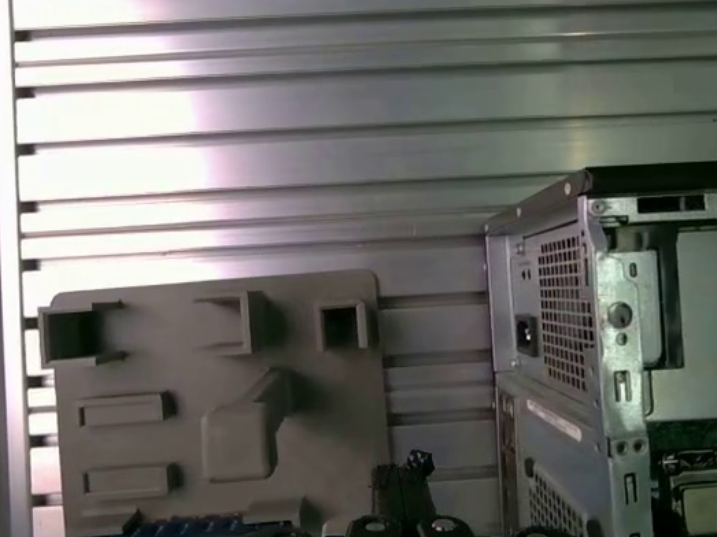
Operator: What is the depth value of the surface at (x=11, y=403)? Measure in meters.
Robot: 0.365
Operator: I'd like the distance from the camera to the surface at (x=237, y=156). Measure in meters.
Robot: 0.373
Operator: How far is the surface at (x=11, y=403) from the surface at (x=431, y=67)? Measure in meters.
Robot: 0.366
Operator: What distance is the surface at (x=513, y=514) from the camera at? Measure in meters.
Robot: 0.330
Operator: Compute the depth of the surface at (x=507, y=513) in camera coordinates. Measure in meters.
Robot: 0.346
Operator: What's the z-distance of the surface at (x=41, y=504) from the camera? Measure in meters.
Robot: 0.365
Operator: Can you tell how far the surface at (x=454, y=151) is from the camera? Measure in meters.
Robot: 0.375
